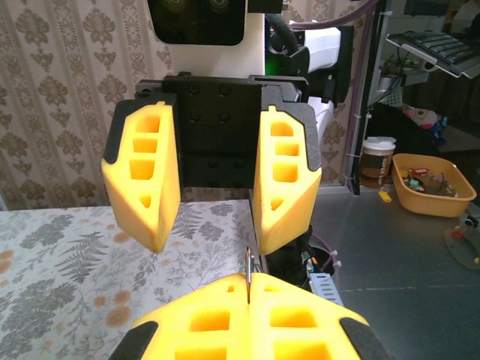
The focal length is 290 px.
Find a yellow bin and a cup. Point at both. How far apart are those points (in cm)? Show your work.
Yellow bin: pixel (445, 206), depth ≈ 68.9 cm
Cup: pixel (377, 149), depth ≈ 79.4 cm
Offset across the image ≈ 18.7 cm
Depth offset = 79.4 − 68.9 = 10.5 cm
Distance = √(offset across the image² + depth offset²) = √(18.7² + 10.5²) = 21.4 cm
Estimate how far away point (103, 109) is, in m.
0.724
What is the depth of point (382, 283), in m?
0.548
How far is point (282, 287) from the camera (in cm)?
7.9
